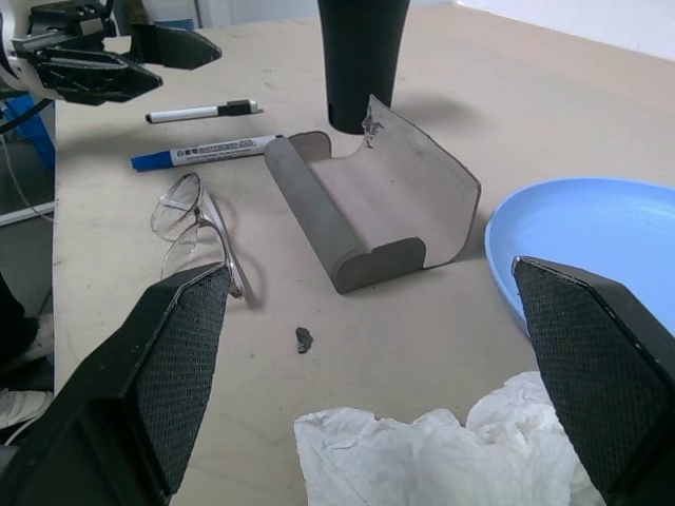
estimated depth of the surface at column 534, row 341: 9.3 cm
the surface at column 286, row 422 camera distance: 18.3 cm
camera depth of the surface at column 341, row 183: 32.6 cm
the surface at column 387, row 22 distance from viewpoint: 33.1 cm
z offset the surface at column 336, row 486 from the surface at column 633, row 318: 7.4 cm
